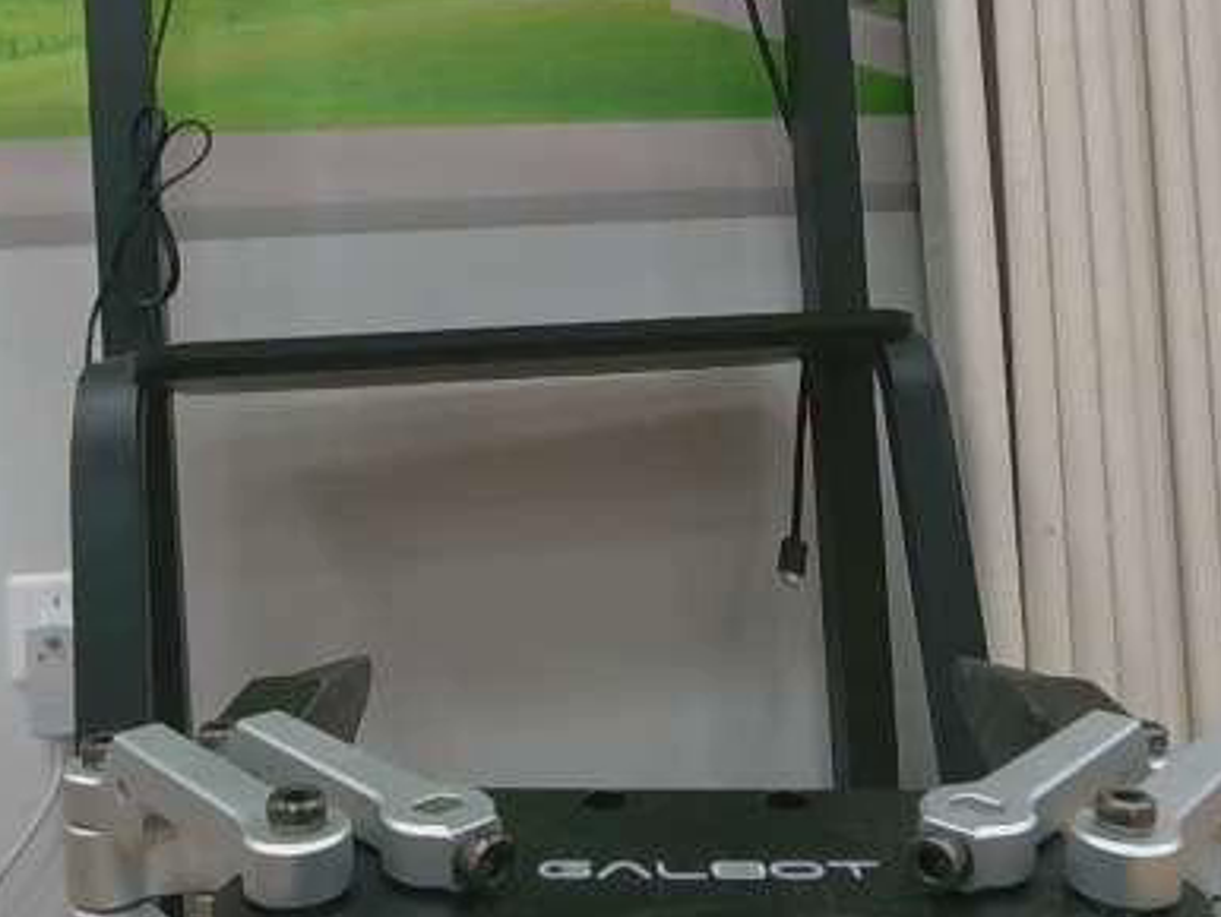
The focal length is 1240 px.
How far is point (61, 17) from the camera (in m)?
0.96
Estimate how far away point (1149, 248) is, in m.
0.97
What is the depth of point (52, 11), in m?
0.96
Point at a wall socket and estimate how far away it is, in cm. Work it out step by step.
Pixel: (39, 596)
Edge pixels: (38, 574), (42, 739)
Span in the image = √((42 - 38)² + (739 - 574)²) = 165 px
Physical span ≈ 12.4 cm
Distance from the camera = focal length · physical span / span in the image = 1240 · 12.4 / 165 = 93.2 cm
